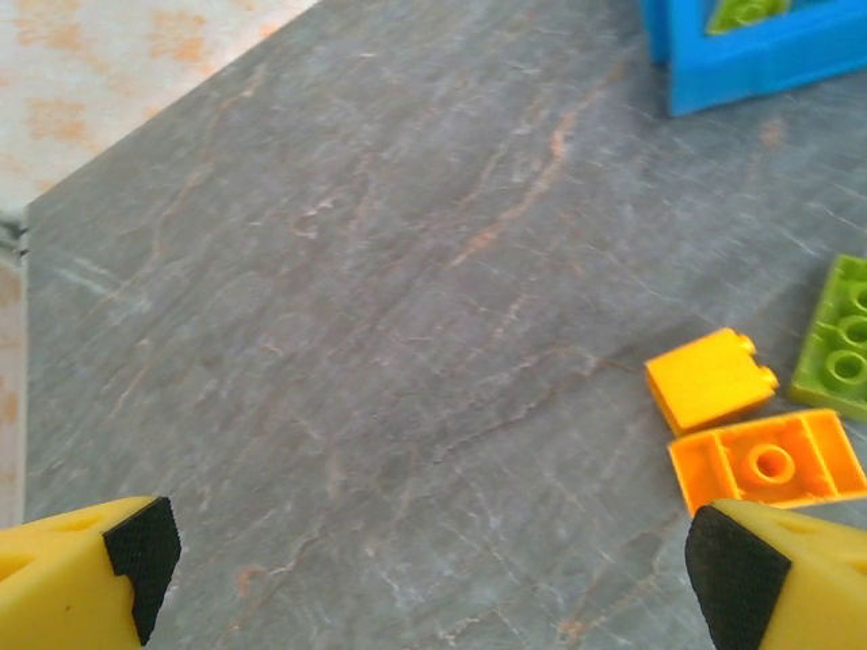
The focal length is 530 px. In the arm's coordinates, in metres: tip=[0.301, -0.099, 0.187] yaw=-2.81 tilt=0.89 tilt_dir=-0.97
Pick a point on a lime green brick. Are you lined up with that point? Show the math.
Lime green brick: pixel (829, 378)
Where the gripper would land, going straight down: (560, 539)
Gap right in the picture ≈ 0.118 m
Gap up in the picture ≈ 0.059 m
Picture right, in the arm's axes = (cos(yaw), sin(yaw)) = (cos(-2.81), sin(-2.81)) = (-0.946, -0.326)
Picture up, in the arm's axes = (-sin(yaw), cos(yaw)) = (0.326, -0.946)
Move = gap right * picture right + gap up * picture up = 0.118 * (-0.946, -0.326) + 0.059 * (0.326, -0.946) = (-0.092, -0.094) m
Goal = tip + move = (0.301, -0.099) + (-0.092, -0.094) = (0.209, -0.193) m
Distance to move = sqrt((-0.092)^2 + (-0.094)^2) = 0.132 m
Lined up (within 0.02 m)? 0.132 >= 0.02, so no
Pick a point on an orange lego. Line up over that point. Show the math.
Orange lego: pixel (783, 461)
Where the gripper would land, going straight down: (560, 539)
Gap right in the picture ≈ 0.090 m
Gap up in the picture ≈ 0.025 m
Picture right, in the arm's axes = (cos(yaw), sin(yaw)) = (cos(-2.81), sin(-2.81)) = (-0.946, -0.326)
Picture up, in the arm's axes = (-sin(yaw), cos(yaw)) = (0.326, -0.946)
Move = gap right * picture right + gap up * picture up = 0.090 * (-0.946, -0.326) + 0.025 * (0.326, -0.946) = (-0.077, -0.053) m
Goal = tip + move = (0.301, -0.099) + (-0.077, -0.053) = (0.224, -0.152) m
Distance to move = sqrt((-0.077)^2 + (-0.053)^2) = 0.093 m
Already lined up (within 0.02 m)? 0.093 >= 0.02, so no
